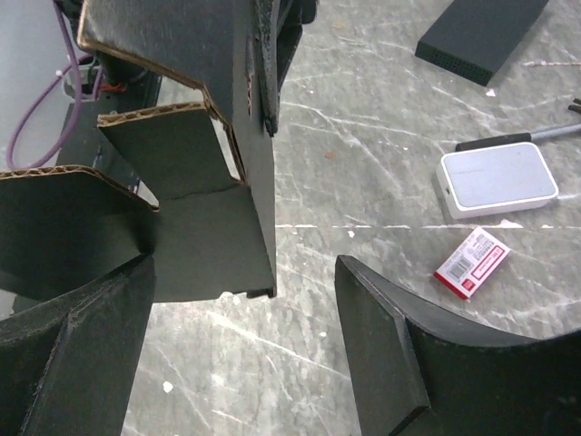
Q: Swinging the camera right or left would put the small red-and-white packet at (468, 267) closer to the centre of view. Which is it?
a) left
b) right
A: b) right
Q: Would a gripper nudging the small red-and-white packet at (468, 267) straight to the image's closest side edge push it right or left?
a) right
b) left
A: a) right
